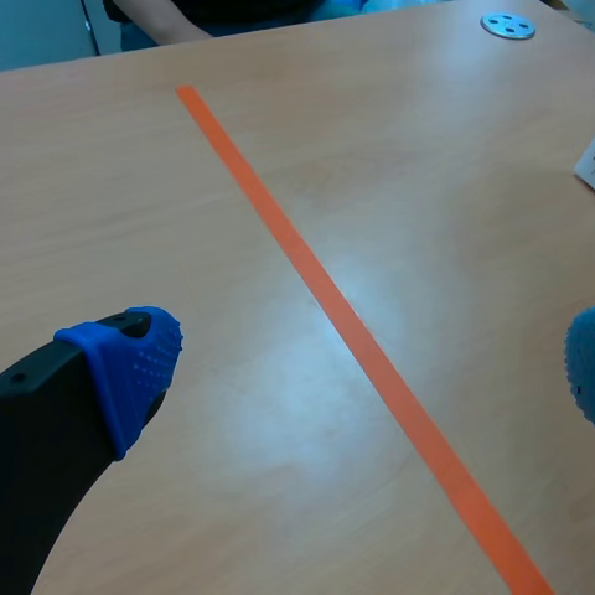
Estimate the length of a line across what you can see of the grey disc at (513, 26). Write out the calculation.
Real size ≈ 7.1 cm
Endpoints: (481, 22), (535, 29)
Size in pixels = √((535 - 481)² + (29 - 22)²) = 54 px
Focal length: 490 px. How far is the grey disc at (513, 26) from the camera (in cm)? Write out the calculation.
Depth = focal length × real size / size in pixels = 490 × 7.1 / 54 = 64.4 cm
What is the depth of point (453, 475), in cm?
28.4
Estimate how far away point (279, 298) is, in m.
0.348
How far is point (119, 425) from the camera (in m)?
0.091
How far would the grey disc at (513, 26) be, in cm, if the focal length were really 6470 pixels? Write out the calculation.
Depth = focal length × real size / size in pixels = 6470 × 7.1 / 54 = 850.7 cm
